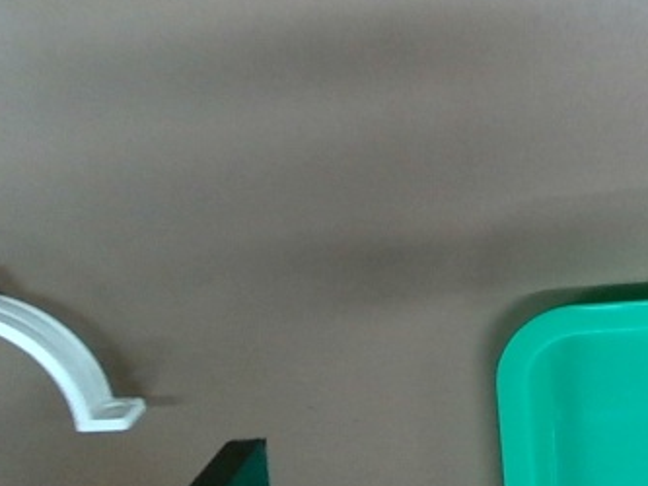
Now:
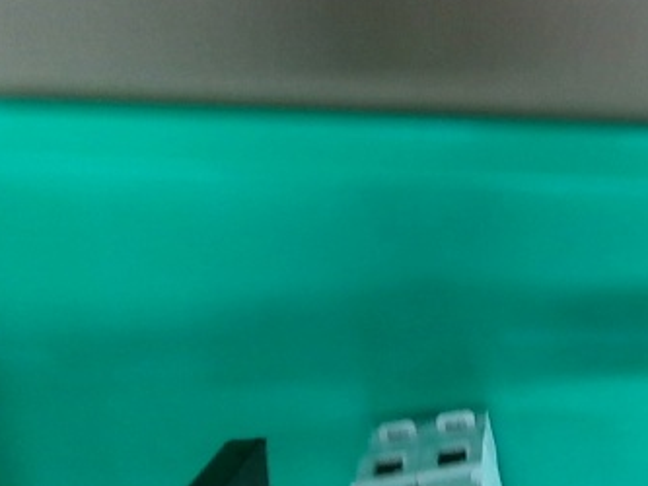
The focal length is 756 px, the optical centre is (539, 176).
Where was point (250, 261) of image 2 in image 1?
out of view
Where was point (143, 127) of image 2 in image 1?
out of view
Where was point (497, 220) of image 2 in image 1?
out of view
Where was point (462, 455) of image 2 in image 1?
out of view
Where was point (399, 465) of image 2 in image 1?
out of view
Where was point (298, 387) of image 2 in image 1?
out of view
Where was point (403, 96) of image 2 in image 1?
out of view
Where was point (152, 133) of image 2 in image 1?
out of view
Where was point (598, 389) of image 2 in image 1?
out of view
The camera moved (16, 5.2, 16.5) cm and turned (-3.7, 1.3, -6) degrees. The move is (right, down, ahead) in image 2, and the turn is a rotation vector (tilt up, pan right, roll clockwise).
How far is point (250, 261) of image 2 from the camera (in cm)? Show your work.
Match in image 1: out of view, so can't triangulate
Depth ≈ 20.8 cm
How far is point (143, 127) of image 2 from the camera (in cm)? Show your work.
Match in image 1: out of view, so can't triangulate
Depth ≈ 17.4 cm
